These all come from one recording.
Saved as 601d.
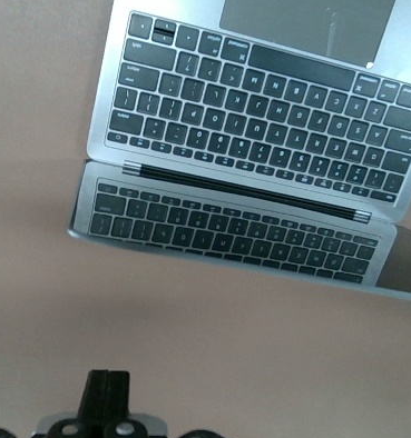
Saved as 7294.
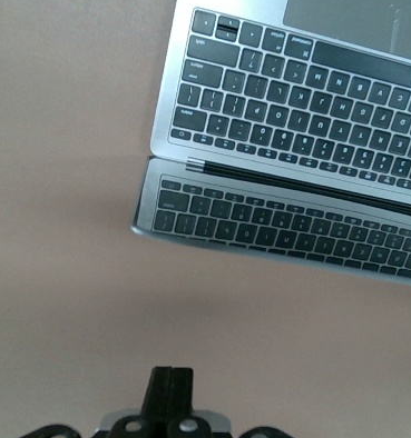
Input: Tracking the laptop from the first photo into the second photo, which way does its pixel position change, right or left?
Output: right
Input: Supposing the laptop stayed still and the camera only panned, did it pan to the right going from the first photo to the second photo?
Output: no
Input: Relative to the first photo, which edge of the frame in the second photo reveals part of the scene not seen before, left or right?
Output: left
